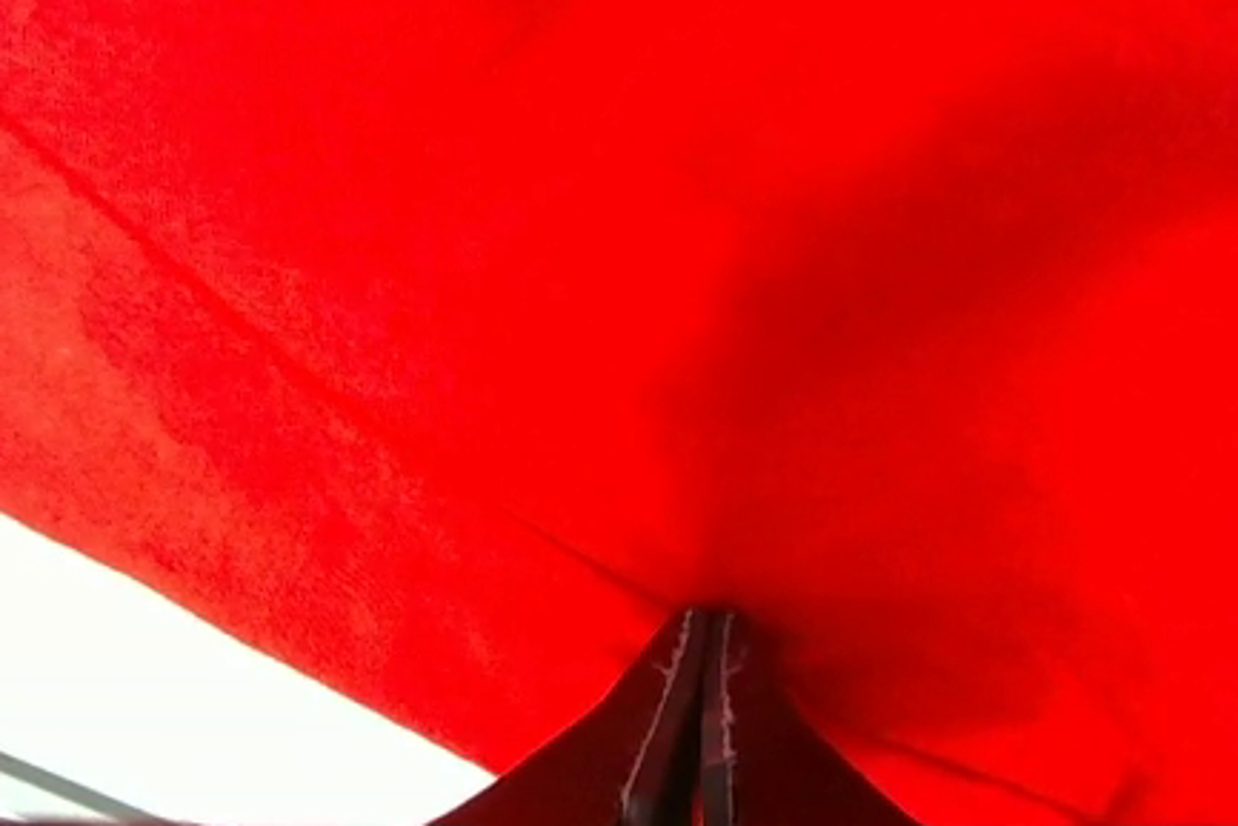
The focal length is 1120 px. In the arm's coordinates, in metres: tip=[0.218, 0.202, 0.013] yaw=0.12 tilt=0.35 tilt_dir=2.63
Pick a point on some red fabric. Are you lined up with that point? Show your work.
Red fabric: at (842, 181)
Going straight down, the gripper lands at: (708, 638)
Offset right in the image ≈ 0.014 m
Offset up in the image ≈ 0.064 m
Image right, in the arm's axes = (cos(yaw), sin(yaw)) = (cos(0.12), sin(0.12)) = (0.993, 0.120)
Image up, in the arm's axes = (-sin(yaw), cos(yaw)) = (-0.120, 0.993)
Move = offset right × image right + offset up × image up = 0.014 × (0.993, 0.120) + 0.064 × (-0.120, 0.993) = (0.006, 0.065) m
New position = tip + move = (0.218, 0.202) + (0.006, 0.065) = (0.224, 0.267) m
Length of the move = √(0.006² + 0.065²) = 0.065 m
Lined up (within 0.02 m)? 0.065 ≥ 0.02, so no
